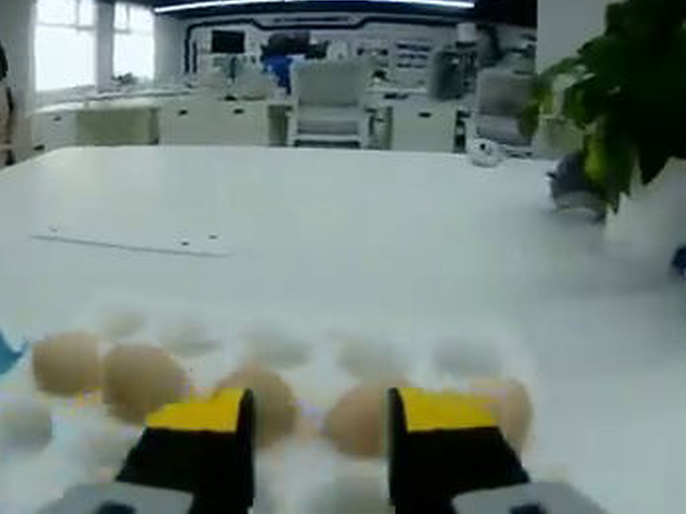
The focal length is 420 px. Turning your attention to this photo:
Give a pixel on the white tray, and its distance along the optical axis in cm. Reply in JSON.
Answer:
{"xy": [337, 352], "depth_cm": 22.7}

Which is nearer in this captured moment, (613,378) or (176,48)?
(613,378)

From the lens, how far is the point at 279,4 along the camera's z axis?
512.7 cm

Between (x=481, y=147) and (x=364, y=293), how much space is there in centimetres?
62.2

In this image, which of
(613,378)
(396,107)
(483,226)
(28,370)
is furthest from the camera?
(396,107)

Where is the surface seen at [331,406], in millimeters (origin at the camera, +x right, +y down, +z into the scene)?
(-5, 68, 179)

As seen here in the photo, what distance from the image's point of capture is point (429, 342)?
0.773ft

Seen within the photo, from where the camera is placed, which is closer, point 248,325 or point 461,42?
point 248,325

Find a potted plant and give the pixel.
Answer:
(679, 113)

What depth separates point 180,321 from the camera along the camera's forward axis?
0.805 feet

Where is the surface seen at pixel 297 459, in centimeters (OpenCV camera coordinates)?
(-1.7, 8.4, 15.5)

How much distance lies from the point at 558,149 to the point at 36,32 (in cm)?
586.5

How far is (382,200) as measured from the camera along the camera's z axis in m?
0.580

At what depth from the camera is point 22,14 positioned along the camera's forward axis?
278.0 centimetres

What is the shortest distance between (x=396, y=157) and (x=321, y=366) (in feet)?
2.361

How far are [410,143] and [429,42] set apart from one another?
3.771 meters

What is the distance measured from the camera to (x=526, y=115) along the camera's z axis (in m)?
0.517

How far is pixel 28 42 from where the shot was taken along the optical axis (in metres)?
3.033

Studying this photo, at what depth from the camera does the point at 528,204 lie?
58.6 centimetres
